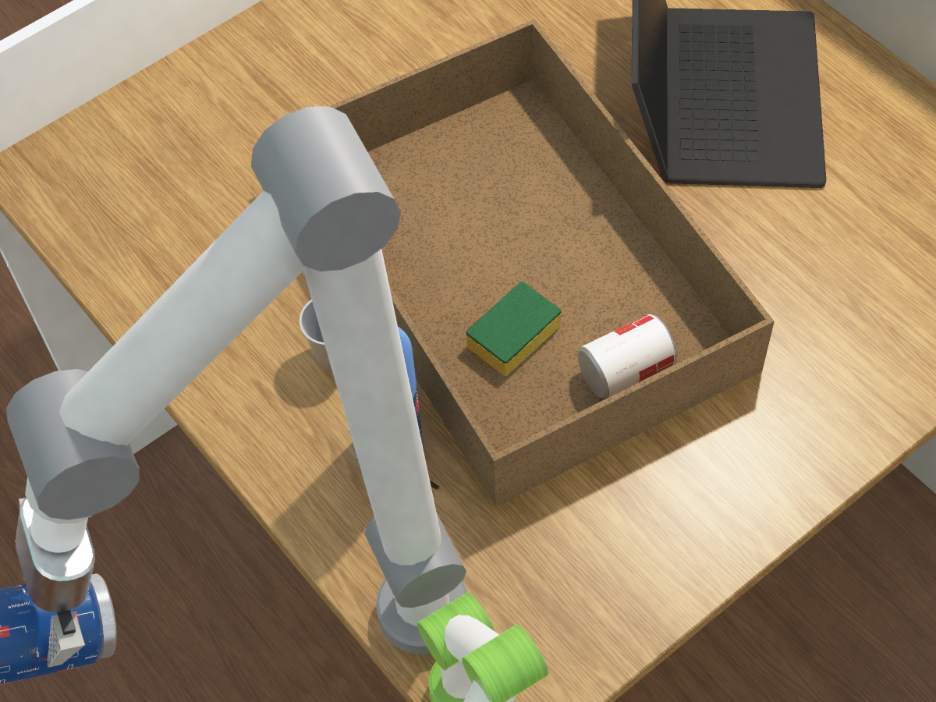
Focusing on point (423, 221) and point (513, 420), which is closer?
point (513, 420)

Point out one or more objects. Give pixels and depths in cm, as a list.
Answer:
- can [627,356]: 196.3 cm
- sponge [513,328]: 202.9 cm

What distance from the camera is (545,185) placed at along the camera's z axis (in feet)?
7.231

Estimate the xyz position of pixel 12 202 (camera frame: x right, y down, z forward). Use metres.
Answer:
(-0.654, -0.214, 2.224)

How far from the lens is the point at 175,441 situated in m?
3.063

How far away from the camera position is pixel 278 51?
2365 mm

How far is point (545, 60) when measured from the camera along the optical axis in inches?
87.72

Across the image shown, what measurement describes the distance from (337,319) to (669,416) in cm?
83.1

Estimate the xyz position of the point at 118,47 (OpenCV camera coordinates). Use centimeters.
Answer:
(-51.7, -44.9, 229.1)

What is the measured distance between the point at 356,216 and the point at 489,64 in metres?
1.163

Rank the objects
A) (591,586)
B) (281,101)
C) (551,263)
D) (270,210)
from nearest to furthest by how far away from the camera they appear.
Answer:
(270,210), (591,586), (551,263), (281,101)

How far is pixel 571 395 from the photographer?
79.37 inches

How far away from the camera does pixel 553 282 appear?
2.113m

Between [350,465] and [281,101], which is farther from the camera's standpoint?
[281,101]

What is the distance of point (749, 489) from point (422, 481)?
566mm

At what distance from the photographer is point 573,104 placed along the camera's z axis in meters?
2.203

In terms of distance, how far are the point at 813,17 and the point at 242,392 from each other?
1.043 m

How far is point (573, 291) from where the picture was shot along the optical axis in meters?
2.104
